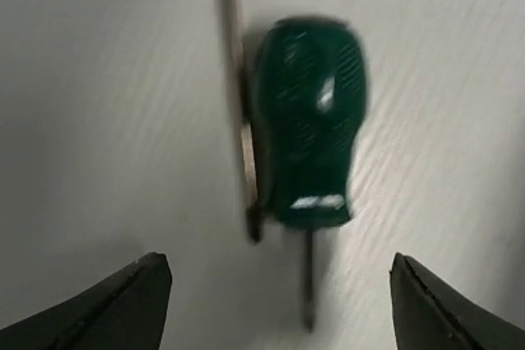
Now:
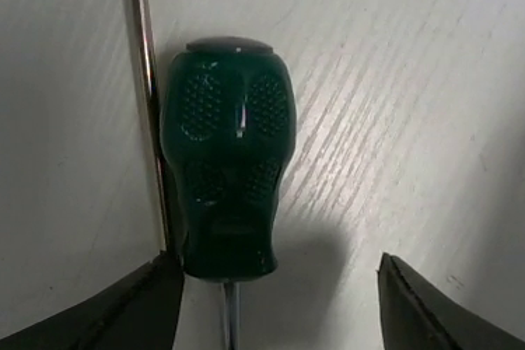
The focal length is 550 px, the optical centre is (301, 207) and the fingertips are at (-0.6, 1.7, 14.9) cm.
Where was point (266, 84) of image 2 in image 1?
[346, 52]
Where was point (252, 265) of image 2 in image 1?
[333, 213]
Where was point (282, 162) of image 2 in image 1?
[357, 122]
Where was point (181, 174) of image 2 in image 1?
[272, 131]
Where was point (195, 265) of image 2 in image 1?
[283, 213]
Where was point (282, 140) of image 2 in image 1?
[360, 100]
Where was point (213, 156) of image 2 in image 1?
[301, 113]
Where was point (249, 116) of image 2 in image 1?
[332, 79]
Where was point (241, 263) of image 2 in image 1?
[324, 212]
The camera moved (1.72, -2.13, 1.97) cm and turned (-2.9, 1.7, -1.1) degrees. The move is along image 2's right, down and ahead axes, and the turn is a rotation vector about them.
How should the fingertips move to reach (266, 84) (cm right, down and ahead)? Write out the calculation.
In image 1: (346, 52)
Lens distortion: small
Without the rotation = (346, 52) rotated by (2.9, -1.7, 1.1) degrees = (333, 23)
Disparity in x = 333 - 266 = 67 px
Pixels from centre = 333 - 301 = 32 px
Depth = (focal length * move right - pixels from centre * move ahead) / disparity = (550 * 1.72 - 32 * 1.97) / 67 = (946 - 63.04) / 67 = 882.96 / 67 = 13.2 cm
Right of the camera = (x - centre x) * depth / focal length = (266 - 301) * 13.2 / 550 = -0.8 cm
Down from the camera = (y - centre y) * depth / focal length = (84 - 207) * 13.2 / 550 = -3.0 cm
Offset = (right, down, depth) - fingertips = (-0.8, -3.0, 13.2) - (-0.6, 1.7, 14.9) = (-0.2, -4.7, -1.7) cm
Between the fingers? no
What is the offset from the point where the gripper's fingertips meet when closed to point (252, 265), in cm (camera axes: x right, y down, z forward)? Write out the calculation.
In image 1: (333, 213)
Lens distortion: small
Without the rotation = (333, 213) rotated by (2.9, -1.7, 1.1) degrees = (317, 186)
Disparity in y = 186 - 265 = -79 px
Pixels from centre = 186 - 207 = -21 px
Depth = (focal length * move down - pixels from centre * move ahead) / disparity = (550 * (-2.13) - (-21) * 1.97) / (-79) = (-1171.5 - (-41.37)) / (-79) = -1130.13 / (-79) = 14.3 cm
Right of the camera = (x - centre x) * depth / focal length = (252 - 301) * 14.3 / 550 = -1.3 cm
Down from the camera = (y - centre y) * depth / focal length = (265 - 207) * 14.3 / 550 = 1.5 cm
Offset = (right, down, depth) - fingertips = (-1.3, 1.5, 14.3) - (-0.6, 1.7, 14.9) = (-0.7, -0.2, -0.6) cm
Between the fingers? yes
